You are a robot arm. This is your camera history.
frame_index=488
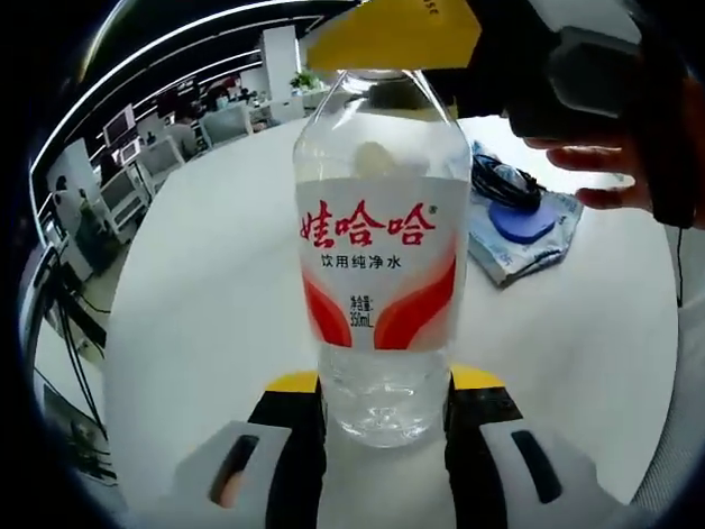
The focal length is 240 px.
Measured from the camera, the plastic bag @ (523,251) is 7.2 inches away.
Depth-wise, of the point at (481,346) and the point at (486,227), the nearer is the point at (481,346).
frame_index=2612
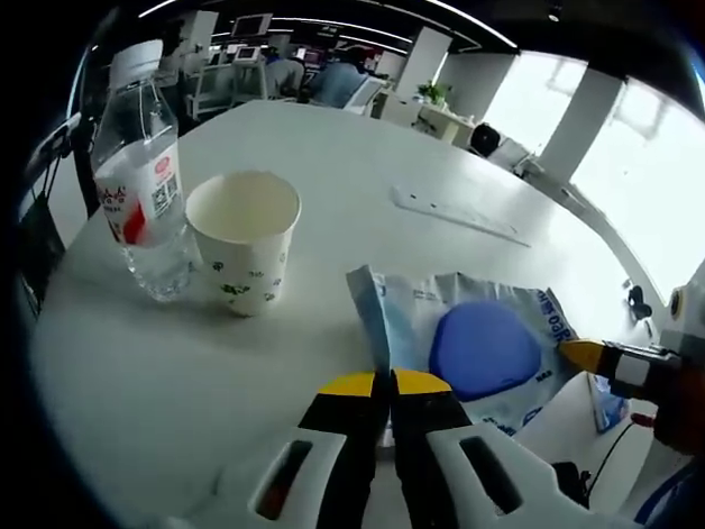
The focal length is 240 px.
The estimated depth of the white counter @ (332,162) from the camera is 14.5 inches.
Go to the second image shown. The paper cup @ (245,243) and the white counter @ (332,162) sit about 12.2 inches from each other.
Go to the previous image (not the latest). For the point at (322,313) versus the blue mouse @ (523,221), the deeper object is the blue mouse @ (523,221).
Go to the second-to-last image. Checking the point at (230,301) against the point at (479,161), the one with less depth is the point at (230,301).
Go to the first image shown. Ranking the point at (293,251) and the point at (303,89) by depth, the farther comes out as the point at (303,89).
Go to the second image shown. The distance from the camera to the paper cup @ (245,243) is 4.0 inches.
